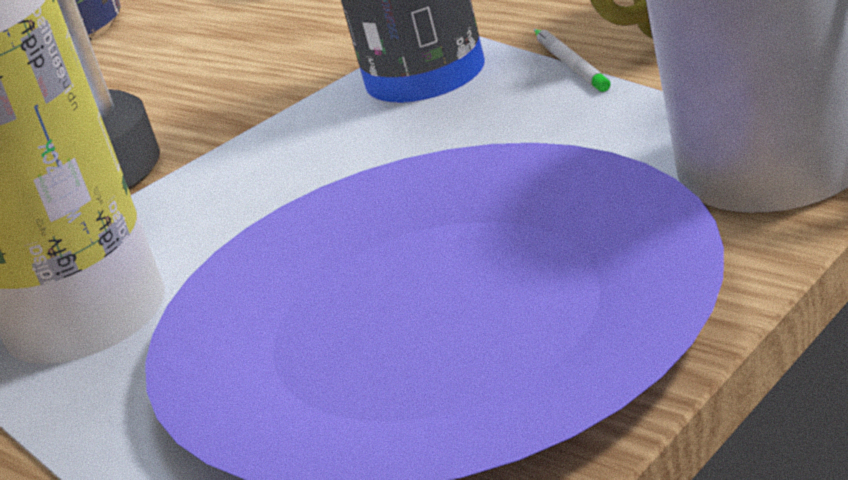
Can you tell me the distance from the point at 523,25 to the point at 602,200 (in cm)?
22.6

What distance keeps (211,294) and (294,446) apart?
4.87 inches

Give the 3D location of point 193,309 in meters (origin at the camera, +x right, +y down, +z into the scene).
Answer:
(-0.098, 0.030, 0.690)

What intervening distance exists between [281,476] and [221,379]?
3.12 inches

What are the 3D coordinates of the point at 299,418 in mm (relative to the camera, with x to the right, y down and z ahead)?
(-47, 68, 616)

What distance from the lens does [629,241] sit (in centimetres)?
66.2

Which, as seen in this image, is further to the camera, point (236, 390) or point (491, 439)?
point (236, 390)

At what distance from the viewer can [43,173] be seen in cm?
66.1

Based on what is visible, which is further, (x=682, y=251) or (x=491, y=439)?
(x=682, y=251)

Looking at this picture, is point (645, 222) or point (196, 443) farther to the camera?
point (645, 222)

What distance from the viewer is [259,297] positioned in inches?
27.34

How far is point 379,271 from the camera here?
0.698 meters

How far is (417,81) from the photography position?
2.731ft

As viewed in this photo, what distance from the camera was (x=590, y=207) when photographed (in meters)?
0.691

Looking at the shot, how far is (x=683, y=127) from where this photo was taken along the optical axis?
67.8cm

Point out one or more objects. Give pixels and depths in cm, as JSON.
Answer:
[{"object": "plate", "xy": [435, 315], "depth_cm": 66.0}]

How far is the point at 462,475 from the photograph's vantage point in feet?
1.817

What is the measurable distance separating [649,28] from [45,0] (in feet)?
1.079
